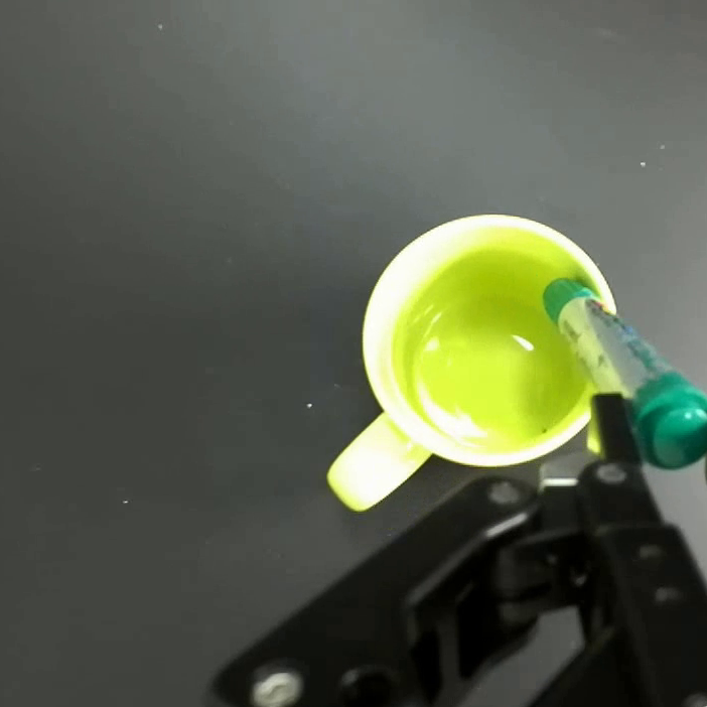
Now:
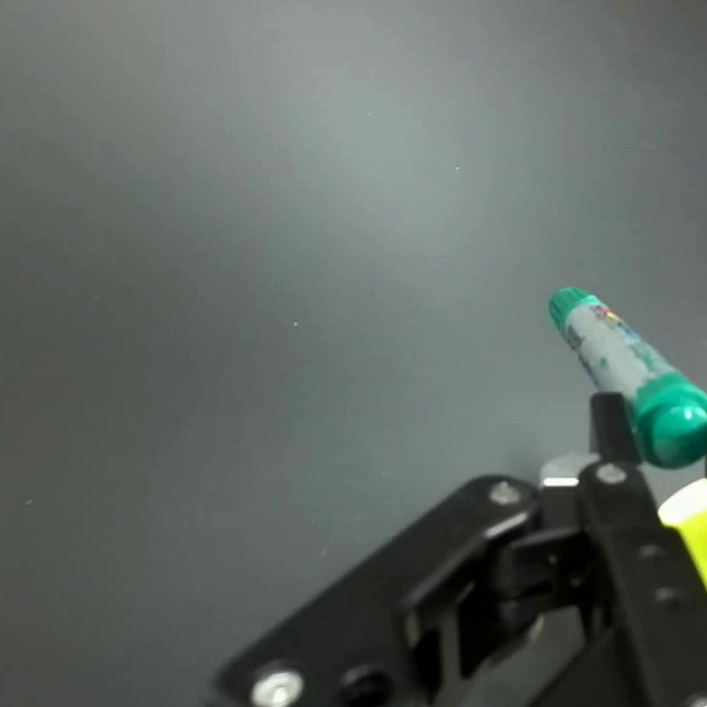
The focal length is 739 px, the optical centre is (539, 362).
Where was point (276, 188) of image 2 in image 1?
out of view
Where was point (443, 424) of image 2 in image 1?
[338, 125]
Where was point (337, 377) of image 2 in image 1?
[219, 80]
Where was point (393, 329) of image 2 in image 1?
[272, 25]
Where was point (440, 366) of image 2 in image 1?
[328, 63]
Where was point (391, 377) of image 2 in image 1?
[277, 78]
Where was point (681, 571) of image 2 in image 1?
on the gripper
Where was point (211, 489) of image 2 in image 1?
[108, 205]
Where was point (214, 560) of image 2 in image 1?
[125, 272]
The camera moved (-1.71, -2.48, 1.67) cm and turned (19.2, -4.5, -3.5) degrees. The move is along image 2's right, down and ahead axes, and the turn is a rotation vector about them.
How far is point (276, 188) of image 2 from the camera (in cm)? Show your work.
Same point in image 1: out of view, so can't triangulate
Depth ≈ 42.7 cm
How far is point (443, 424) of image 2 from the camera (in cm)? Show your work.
Same point in image 1: (338, 125)
Lens distortion: small
Without the rotation = (338, 125) rotated by (-19.2, 4.5, 3.5) degrees = (414, 373)
Disparity in y = 373 - 424 = -51 px
Pixels from centre = 373 - 362 = 11 px
Depth = (focal length × move down - pixels from centre × move ahead) / disparity = (739 × (-2.48) - 11 × 1.67) / (-51) = (-1832.72 - 18.37) / (-51) = -1851.09 / (-51) = 36.3 cm
